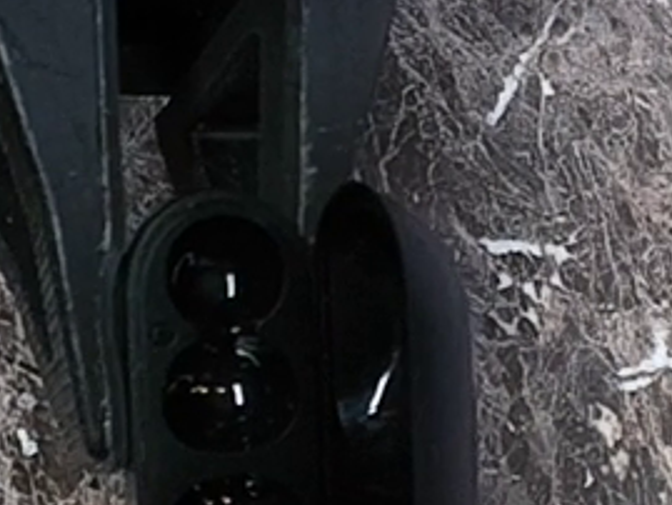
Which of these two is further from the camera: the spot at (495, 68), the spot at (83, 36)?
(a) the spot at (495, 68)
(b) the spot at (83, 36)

a

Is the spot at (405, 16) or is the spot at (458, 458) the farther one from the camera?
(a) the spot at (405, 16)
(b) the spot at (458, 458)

a

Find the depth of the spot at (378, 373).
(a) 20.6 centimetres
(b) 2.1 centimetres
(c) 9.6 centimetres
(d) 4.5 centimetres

c

